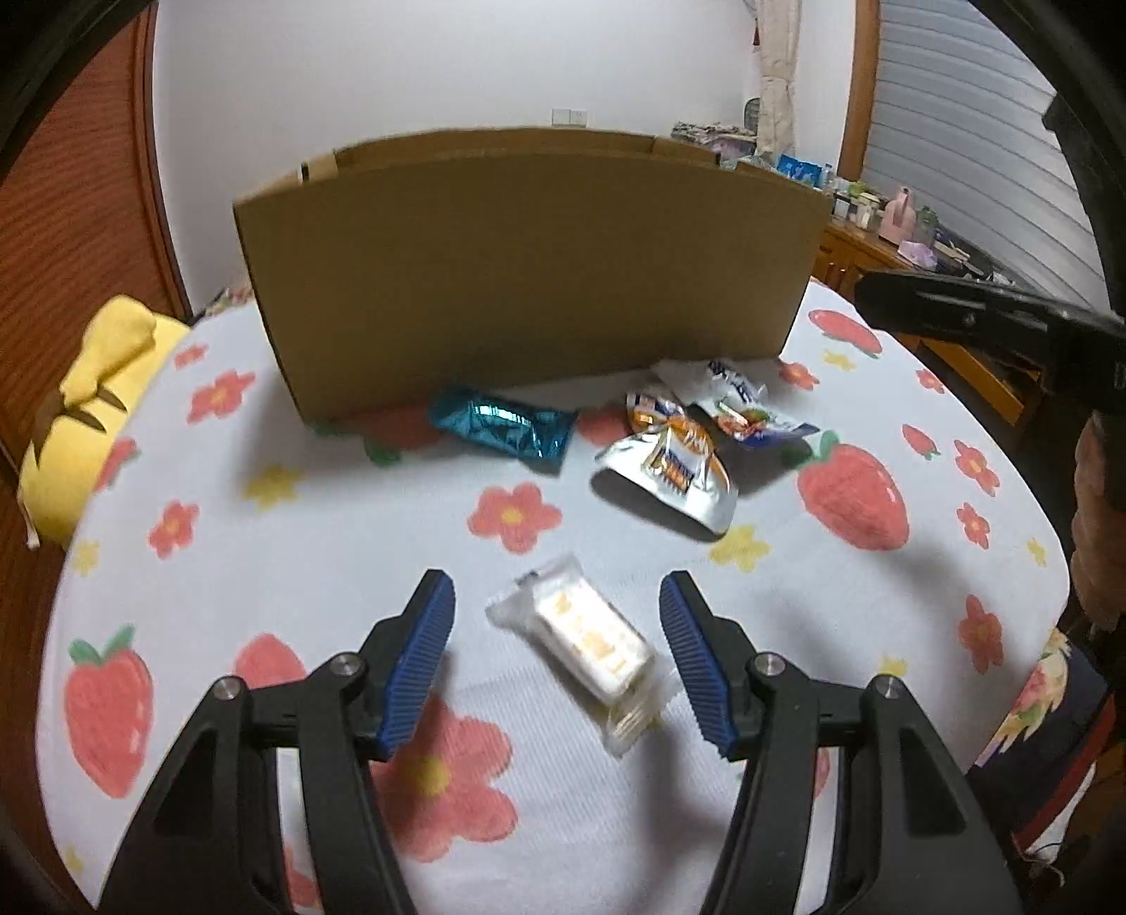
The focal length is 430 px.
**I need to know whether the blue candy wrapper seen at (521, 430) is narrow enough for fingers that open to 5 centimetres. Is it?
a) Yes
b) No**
a

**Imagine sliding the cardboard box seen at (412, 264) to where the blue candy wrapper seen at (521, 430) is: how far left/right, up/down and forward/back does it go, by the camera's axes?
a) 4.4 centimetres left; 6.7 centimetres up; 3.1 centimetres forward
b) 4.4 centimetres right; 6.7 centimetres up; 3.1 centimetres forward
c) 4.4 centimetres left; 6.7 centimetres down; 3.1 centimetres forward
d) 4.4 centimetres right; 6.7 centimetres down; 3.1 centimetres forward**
d

